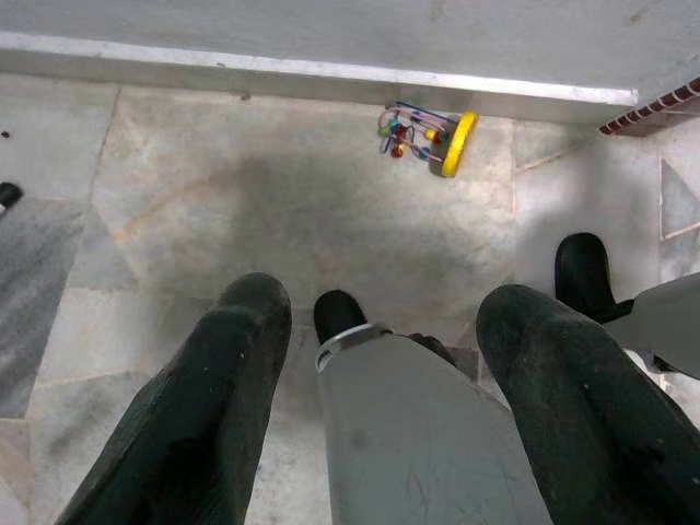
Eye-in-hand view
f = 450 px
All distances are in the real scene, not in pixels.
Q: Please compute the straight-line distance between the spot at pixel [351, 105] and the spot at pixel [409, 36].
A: 18.2 cm
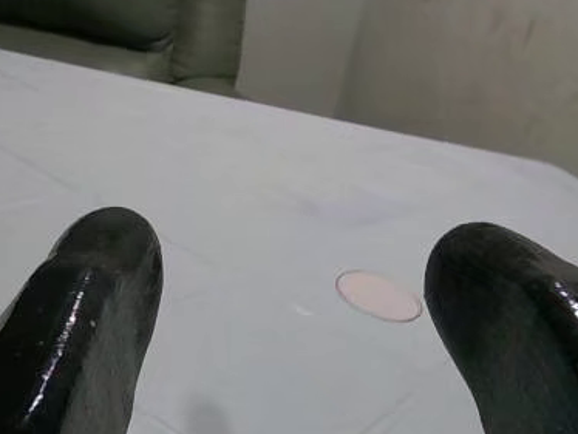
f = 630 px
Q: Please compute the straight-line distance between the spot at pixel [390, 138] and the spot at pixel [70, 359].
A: 70.4 cm
